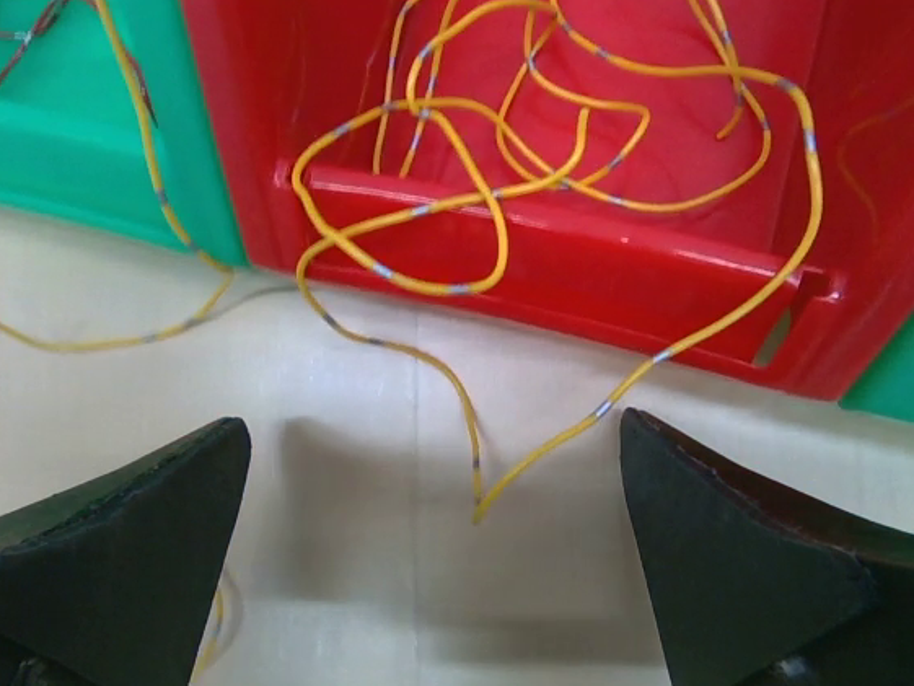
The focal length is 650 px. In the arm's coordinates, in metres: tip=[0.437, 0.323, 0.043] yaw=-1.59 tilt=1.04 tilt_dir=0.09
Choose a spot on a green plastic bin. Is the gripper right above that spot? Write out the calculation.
Green plastic bin: at (51, 147)
Spot straight below the gripper: (440, 432)
Offset right in the image ≈ -0.071 m
Offset up in the image ≈ 0.058 m
Image right, in the arm's axes = (cos(yaw), sin(yaw)) = (cos(-1.59), sin(-1.59)) = (-0.019, -1.000)
Image up, in the arm's axes = (-sin(yaw), cos(yaw)) = (1.000, -0.019)
Move = offset right × image right + offset up × image up = -0.071 × (-0.019, -1.000) + 0.058 × (1.000, -0.019) = (0.059, 0.070) m
New position = tip + move = (0.437, 0.323) + (0.059, 0.070) = (0.496, 0.393) m
Length of the move = √(0.059² + 0.070²) = 0.092 m
Lined up (within 0.02 m)? 0.092 ≥ 0.02, so no
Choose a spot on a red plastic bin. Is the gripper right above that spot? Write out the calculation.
Red plastic bin: at (821, 17)
Spot straight below the gripper: (440, 432)
Offset right in the image ≈ 0.094 m
Offset up in the image ≈ 0.096 m
Image right, in the arm's axes = (cos(yaw), sin(yaw)) = (cos(-1.59), sin(-1.59)) = (-0.019, -1.000)
Image up, in the arm's axes = (-sin(yaw), cos(yaw)) = (1.000, -0.019)
Move = offset right × image right + offset up × image up = 0.094 × (-0.019, -1.000) + 0.096 × (1.000, -0.019) = (0.094, -0.096) m
New position = tip + move = (0.437, 0.323) + (0.094, -0.096) = (0.531, 0.227) m
Length of the move = √(0.094² + (-0.096)²) = 0.134 m
Lined up (within 0.02 m)? 0.134 ≥ 0.02, so no
